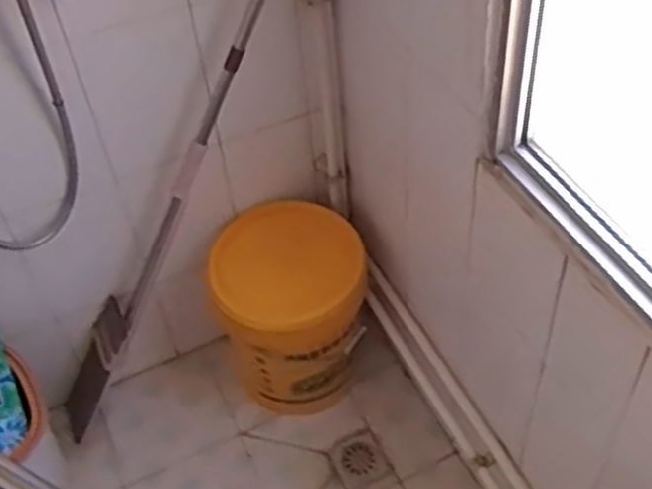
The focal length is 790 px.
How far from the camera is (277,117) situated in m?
1.427

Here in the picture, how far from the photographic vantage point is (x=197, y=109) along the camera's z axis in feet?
4.415

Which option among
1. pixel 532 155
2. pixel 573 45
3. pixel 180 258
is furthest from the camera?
pixel 180 258

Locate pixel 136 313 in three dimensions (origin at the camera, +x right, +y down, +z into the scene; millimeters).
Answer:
(-361, 131, 1545)

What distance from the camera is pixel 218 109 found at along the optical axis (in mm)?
1322

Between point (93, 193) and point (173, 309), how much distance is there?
0.359 meters

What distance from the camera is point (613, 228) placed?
1.051 m

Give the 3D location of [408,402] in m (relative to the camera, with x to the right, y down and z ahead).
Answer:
(0.176, 0.331, 1.691)

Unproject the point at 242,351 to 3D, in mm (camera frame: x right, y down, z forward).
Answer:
(-175, 222, 1688)

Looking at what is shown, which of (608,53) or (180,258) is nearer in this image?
(608,53)

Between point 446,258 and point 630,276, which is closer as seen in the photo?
point 630,276

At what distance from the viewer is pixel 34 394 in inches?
55.32

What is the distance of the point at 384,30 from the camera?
134.5 cm

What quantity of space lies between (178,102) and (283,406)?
0.693 metres

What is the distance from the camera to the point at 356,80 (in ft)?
4.753

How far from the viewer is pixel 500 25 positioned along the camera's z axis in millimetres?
914

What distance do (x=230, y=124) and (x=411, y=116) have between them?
325 mm

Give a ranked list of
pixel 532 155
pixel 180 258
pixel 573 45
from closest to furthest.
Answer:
pixel 573 45
pixel 532 155
pixel 180 258

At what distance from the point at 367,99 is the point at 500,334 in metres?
0.488

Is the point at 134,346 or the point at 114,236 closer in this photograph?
the point at 114,236

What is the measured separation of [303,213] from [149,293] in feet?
1.141

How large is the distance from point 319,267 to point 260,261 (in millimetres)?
106

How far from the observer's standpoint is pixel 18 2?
1.028 meters
